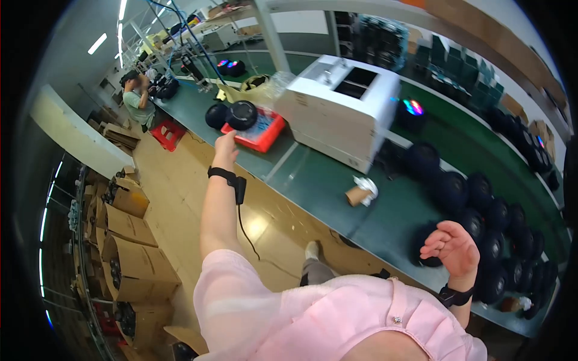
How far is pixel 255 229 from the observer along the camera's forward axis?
4.672ft

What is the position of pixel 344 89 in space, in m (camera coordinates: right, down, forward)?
(0.134, -0.262, 0.466)

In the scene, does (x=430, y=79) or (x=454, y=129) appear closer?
(x=454, y=129)

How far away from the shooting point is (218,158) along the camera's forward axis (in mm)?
402

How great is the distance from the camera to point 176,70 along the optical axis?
6.012ft

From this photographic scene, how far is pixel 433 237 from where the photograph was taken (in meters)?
0.223

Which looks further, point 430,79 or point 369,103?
point 430,79

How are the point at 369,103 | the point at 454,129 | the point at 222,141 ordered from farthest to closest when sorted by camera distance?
1. the point at 454,129
2. the point at 222,141
3. the point at 369,103

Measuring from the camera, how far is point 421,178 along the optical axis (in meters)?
0.517

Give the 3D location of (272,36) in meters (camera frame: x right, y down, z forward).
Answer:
(-0.092, -0.540, 0.521)

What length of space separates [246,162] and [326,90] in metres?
0.432

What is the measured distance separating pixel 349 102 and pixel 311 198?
13.09 inches

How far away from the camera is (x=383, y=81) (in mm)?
387

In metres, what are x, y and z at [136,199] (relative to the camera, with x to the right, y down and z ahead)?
(-2.114, 0.216, 1.728)

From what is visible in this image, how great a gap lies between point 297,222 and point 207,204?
105.2cm

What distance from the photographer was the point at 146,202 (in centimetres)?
185.2

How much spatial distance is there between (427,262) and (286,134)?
69.6cm

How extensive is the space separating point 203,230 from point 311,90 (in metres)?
0.399

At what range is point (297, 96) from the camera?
44.9 cm

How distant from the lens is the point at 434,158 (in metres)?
0.503

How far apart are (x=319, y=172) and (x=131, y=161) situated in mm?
3361

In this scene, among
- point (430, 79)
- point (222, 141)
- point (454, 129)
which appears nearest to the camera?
point (222, 141)
